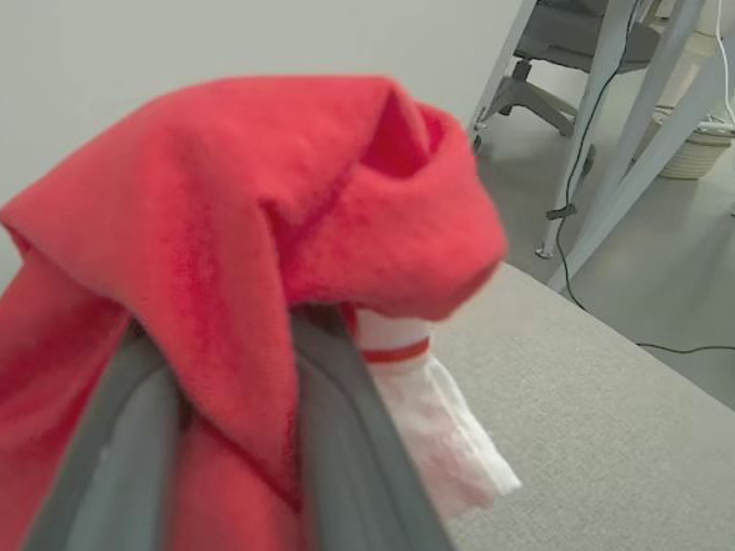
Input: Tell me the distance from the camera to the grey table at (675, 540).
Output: 0.452 m
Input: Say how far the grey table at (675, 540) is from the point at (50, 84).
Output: 0.526 m
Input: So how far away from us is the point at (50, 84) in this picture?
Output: 0.413 m
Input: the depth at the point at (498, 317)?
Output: 0.601 m
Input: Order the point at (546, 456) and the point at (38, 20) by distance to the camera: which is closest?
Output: the point at (38, 20)
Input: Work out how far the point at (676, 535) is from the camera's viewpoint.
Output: 0.457 m
